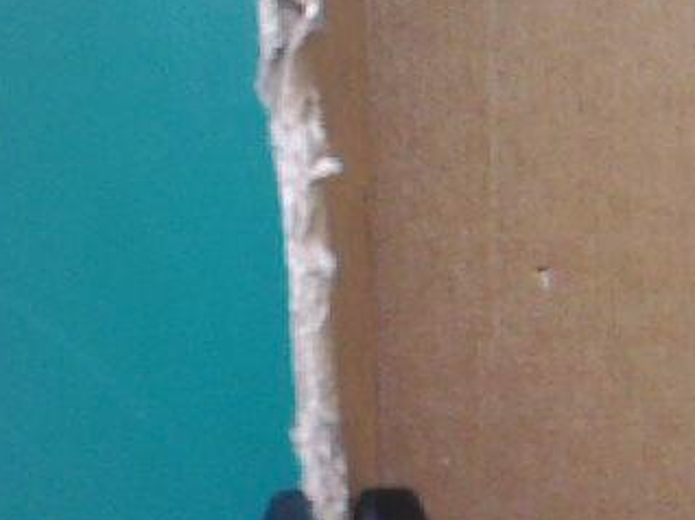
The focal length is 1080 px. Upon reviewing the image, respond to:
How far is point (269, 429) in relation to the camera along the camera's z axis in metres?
0.442

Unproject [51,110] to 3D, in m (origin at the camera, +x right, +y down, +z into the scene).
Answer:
(-0.141, -0.071, 0.517)

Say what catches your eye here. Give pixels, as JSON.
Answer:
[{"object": "raised wall", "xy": [628, 250]}]

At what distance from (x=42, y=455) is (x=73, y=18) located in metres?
0.208

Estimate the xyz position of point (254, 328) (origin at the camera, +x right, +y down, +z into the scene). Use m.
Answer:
(-0.039, 0.029, 0.447)

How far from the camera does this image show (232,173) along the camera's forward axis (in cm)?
45.5

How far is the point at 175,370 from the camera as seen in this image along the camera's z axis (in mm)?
470

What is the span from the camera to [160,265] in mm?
476

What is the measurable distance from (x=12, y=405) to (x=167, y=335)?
10.9 centimetres

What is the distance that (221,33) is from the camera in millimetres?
458

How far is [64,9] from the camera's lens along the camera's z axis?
1.668ft

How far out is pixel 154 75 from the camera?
0.480m

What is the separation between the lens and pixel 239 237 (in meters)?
0.452
